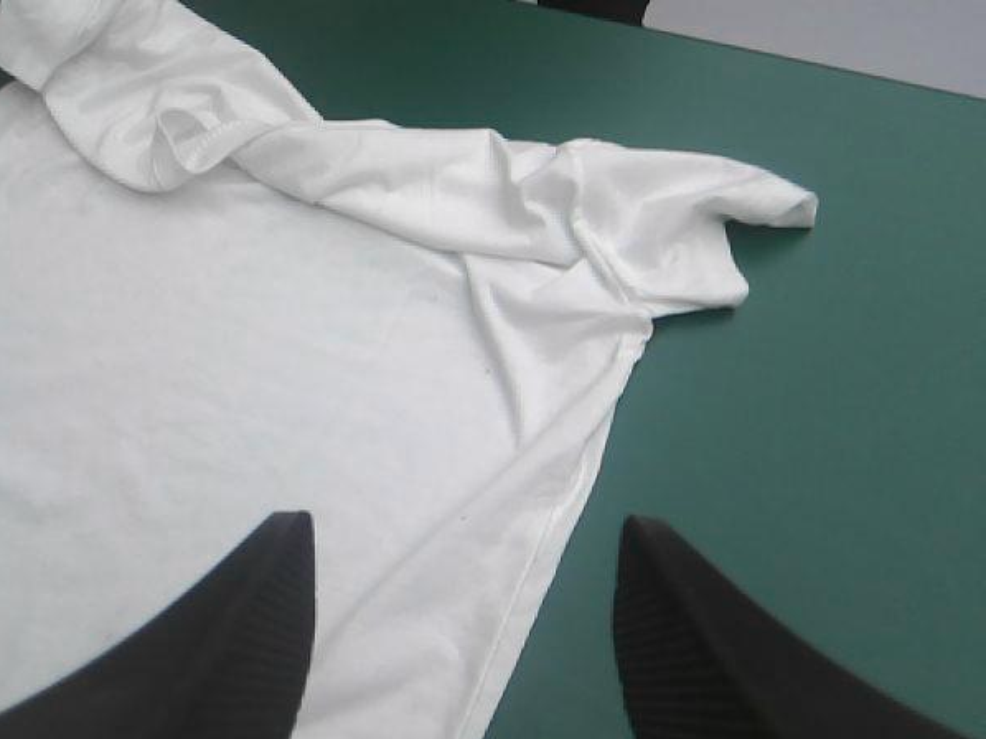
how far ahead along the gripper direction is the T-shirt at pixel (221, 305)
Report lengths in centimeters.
40.1cm

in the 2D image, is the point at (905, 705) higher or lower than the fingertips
lower

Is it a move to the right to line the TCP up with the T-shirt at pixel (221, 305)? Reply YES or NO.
NO

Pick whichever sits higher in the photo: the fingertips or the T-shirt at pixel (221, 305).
the T-shirt at pixel (221, 305)

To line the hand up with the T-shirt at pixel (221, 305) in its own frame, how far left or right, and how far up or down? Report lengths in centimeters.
15.4cm left, 8.2cm down

